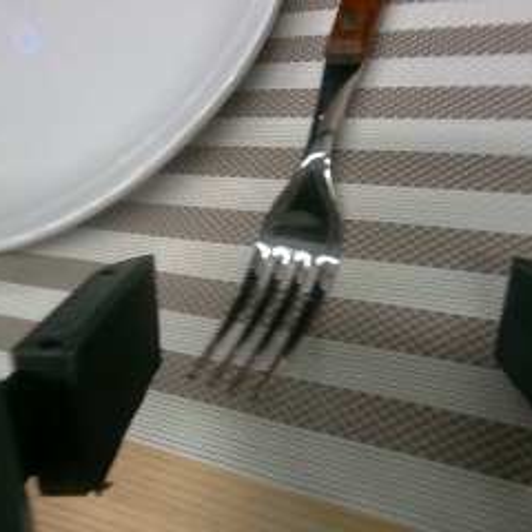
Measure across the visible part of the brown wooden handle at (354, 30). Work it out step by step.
Physical size ≈ 1.3 cm
Edges: (334, 25), (373, 35)
Size in the image = √((373 − 334)² + (35 − 25)²) = 40 px
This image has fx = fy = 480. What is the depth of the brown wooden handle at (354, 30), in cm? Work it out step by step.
Depth = focal length × physical size / size in the image = 480 × 1.3 / 40 = 15.6 cm
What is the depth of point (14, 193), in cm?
17.2
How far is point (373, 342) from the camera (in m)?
0.121
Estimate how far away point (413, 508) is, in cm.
10.5
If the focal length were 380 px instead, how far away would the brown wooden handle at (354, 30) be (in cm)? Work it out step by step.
Depth = focal length × physical size / size in the image = 380 × 1.3 / 40 = 12.3 cm
